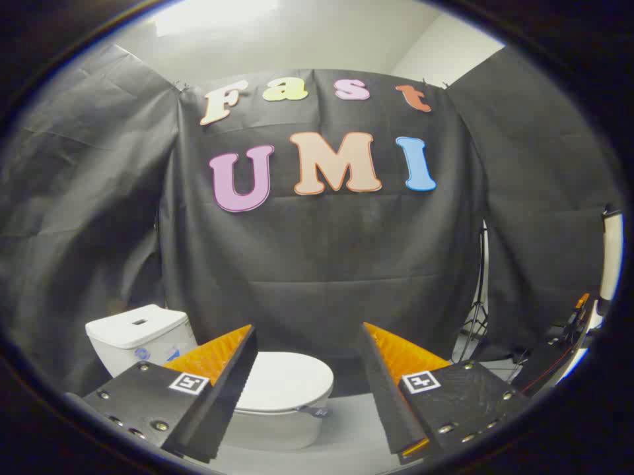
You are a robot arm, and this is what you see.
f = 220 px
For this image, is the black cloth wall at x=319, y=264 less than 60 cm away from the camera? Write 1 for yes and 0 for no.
0
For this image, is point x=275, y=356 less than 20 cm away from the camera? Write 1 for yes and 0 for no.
0
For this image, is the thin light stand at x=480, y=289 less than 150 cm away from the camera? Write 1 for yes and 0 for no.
1
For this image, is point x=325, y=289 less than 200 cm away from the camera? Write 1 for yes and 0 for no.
1
